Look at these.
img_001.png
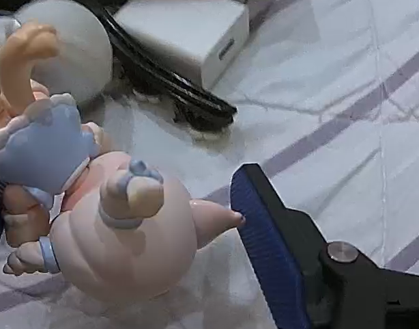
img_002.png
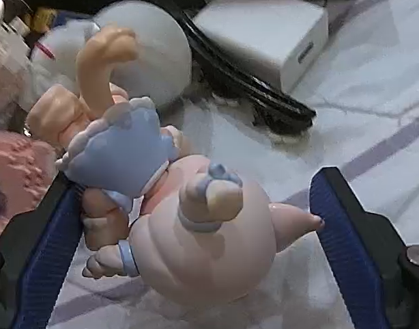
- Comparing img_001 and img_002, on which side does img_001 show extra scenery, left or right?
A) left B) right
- B)
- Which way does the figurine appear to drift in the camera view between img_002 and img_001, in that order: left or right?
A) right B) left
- B)
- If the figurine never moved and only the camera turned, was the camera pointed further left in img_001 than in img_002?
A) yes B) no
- B)
